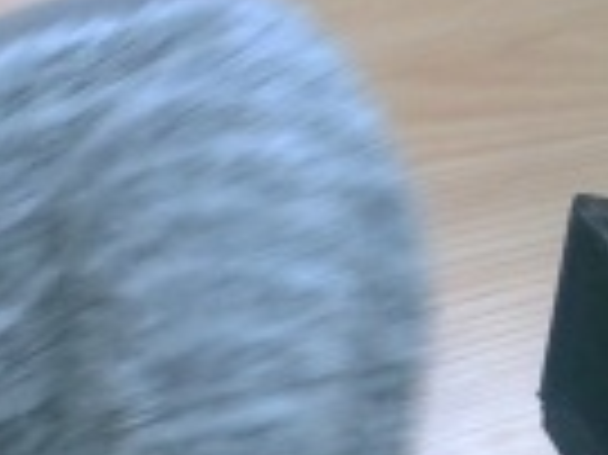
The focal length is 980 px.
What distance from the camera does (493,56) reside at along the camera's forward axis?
264 mm

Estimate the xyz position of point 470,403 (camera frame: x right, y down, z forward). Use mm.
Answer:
(33, 35, 202)

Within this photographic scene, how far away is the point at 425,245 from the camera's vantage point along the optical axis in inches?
8.80

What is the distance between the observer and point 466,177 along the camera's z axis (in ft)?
0.78

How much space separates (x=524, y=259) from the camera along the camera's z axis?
8.91 inches

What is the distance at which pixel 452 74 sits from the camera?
25.8 centimetres

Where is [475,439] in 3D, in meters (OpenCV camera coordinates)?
(0.033, 0.042, 0.197)

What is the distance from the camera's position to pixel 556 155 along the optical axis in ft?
0.81

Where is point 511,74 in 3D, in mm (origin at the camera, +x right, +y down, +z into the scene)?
(51, -39, 262)

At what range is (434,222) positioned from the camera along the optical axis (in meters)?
0.23

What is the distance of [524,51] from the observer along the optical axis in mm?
268

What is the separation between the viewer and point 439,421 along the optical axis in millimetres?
198
